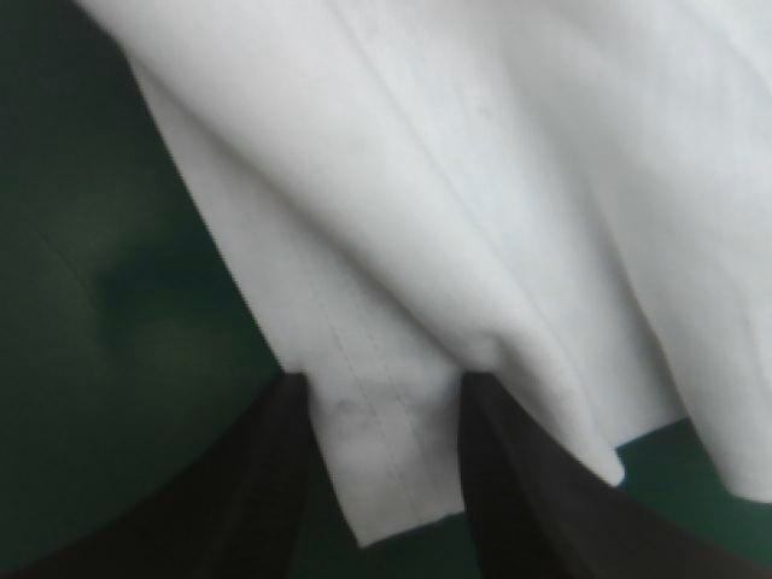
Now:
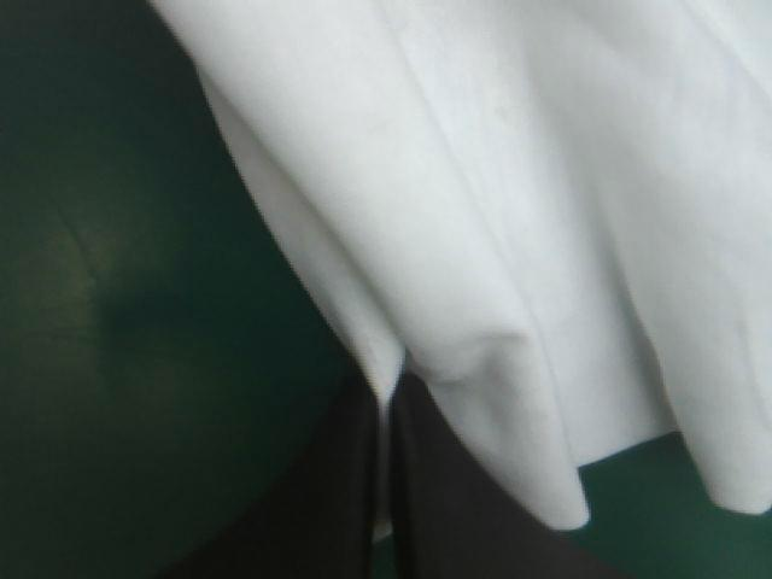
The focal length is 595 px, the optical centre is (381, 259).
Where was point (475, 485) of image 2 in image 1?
on the gripper
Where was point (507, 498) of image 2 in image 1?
on the gripper
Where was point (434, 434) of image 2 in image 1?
on the gripper
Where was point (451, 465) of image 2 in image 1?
on the gripper
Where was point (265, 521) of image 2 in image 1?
on the gripper
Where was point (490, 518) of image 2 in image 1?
on the gripper
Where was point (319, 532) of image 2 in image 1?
on the gripper
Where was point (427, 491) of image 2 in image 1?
on the gripper
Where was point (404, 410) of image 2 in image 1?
on the gripper
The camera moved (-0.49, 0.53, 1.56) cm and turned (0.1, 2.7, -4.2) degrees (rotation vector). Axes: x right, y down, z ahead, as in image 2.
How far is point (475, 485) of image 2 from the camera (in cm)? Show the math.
Same point in image 1: it moves with the camera, so can't triangulate
Depth by eye ≈ 7.8 cm
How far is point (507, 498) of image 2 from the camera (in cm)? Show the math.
Same point in image 1: it moves with the camera, so can't triangulate
Depth by eye ≈ 7.5 cm
